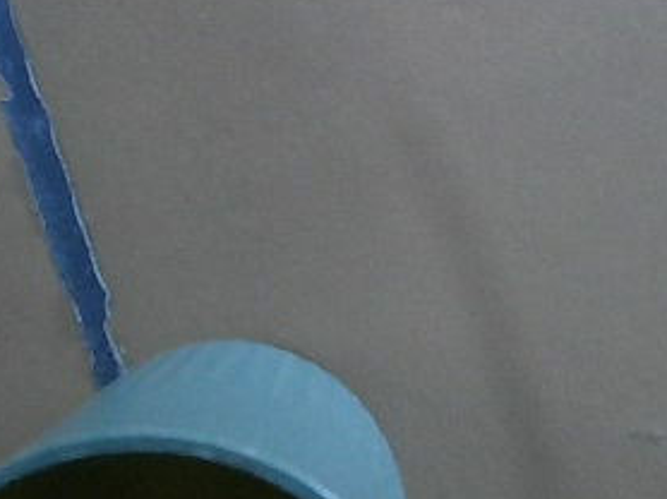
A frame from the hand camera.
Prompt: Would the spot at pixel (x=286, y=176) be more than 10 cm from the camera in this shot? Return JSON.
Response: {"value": true}

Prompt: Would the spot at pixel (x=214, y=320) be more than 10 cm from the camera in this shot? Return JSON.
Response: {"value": true}

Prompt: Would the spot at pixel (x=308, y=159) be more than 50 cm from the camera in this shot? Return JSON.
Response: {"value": false}

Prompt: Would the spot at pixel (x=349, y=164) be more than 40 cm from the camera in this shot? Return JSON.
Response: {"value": false}

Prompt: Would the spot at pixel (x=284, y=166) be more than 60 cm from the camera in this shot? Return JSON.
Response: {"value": false}

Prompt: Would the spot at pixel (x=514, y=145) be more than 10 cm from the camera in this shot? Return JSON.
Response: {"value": true}

